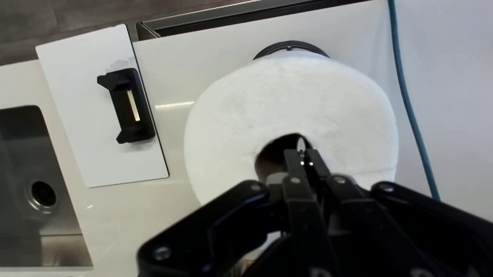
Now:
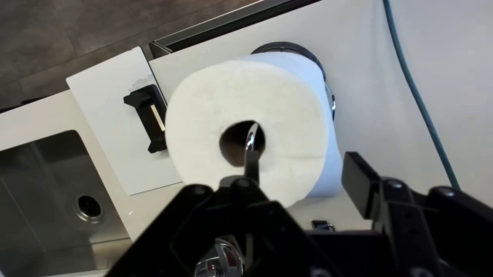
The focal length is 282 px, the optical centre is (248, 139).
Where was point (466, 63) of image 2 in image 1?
[468, 93]
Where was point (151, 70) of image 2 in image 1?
[133, 53]
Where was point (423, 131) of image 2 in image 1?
[414, 159]
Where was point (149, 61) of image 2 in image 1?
[133, 42]
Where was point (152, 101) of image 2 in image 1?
[130, 86]
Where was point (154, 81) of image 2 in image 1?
[135, 65]
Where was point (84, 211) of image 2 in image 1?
[37, 198]
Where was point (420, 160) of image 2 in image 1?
hidden
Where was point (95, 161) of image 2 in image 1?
[56, 144]
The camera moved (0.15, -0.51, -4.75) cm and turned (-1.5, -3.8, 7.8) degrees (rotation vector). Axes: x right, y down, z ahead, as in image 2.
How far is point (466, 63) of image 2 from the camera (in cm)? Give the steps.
Same point in image 1: (468, 93)
Lens distortion: small
With the camera's turn undone = (468, 93) rotated by (1.5, 3.8, -7.8) degrees = (492, 50)
Disparity in x = 492 - 466 = 26 px
Pixels from centre = 492 - 248 = 244 px
Depth = (focal length * move right - pixels from centre * move ahead) / disparity = (282 * 0.15 - 244 * (-4.75)) / 26 = (42.3 - (-1159)) / 26 = 1201.3 / 26 = 46.2 cm
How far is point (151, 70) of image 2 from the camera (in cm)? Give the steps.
Same point in image 1: (133, 53)
Lens distortion: small
With the camera's turn undone = (133, 53) rotated by (1.5, 3.8, -7.8) degrees = (143, 62)
Disparity in x = 143 - 151 = -8 px, too small to triangulate
Depth: about 57.9 cm
